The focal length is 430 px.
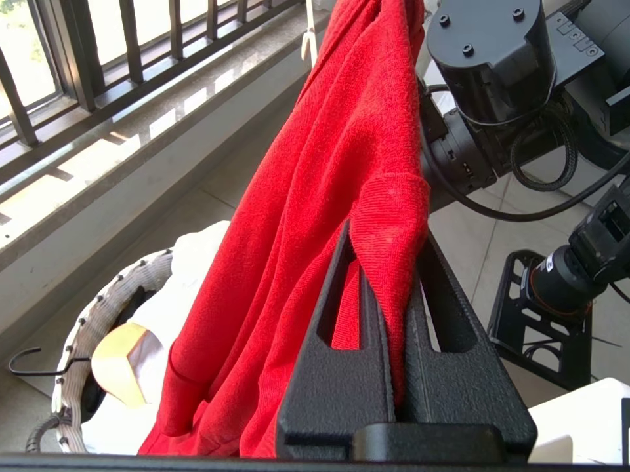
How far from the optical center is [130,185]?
973 mm

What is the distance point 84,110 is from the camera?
0.869 meters

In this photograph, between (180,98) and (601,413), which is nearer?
(601,413)

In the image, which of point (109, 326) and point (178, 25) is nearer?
point (109, 326)

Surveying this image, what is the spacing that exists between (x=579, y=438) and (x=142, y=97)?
39.46 inches

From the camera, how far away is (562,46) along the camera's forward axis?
0.264 m

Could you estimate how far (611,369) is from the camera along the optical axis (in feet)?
4.029

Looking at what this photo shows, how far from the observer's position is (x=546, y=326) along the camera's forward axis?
628mm

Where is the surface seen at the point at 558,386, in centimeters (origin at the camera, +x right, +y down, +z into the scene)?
(33.9, 21.0, 56.3)

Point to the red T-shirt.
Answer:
(332, 197)

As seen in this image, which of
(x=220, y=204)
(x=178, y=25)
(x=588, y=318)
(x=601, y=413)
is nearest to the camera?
(x=601, y=413)

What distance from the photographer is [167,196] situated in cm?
114.0

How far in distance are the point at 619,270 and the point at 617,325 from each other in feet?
3.442

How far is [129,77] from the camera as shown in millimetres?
953

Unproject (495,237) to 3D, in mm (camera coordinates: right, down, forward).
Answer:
(613, 6, 1403)

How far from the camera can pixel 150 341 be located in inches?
24.76

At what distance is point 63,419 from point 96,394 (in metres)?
0.060

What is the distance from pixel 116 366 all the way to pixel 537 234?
1392 millimetres
